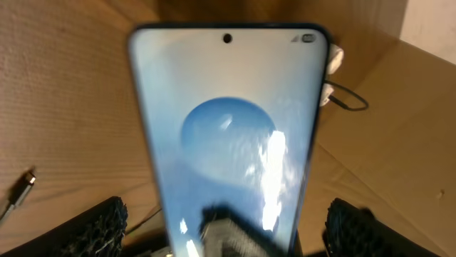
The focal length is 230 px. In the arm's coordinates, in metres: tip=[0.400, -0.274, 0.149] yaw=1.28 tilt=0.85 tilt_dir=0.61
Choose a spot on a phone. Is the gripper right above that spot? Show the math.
Phone: at (229, 77)
Spot straight below the gripper: (182, 159)
Offset right in the picture ≈ 0.026 m
Offset up in the picture ≈ 0.037 m
Picture right, in the arm's axes = (cos(yaw), sin(yaw)) = (cos(1.28), sin(1.28)) = (0.287, 0.958)
Picture up, in the arm's axes = (-sin(yaw), cos(yaw)) = (-0.958, 0.287)
Move = offset right · picture right + offset up · picture up = 0.026 · (0.287, 0.958) + 0.037 · (-0.958, 0.287) = (-0.028, 0.036) m
Target = tip + move = (0.400, -0.274) + (-0.028, 0.036) = (0.372, -0.238) m
Length of the move = √((-0.028)² + 0.036²) = 0.046 m
Lined up (within 0.02 m)? 0.046 ≥ 0.02, so no
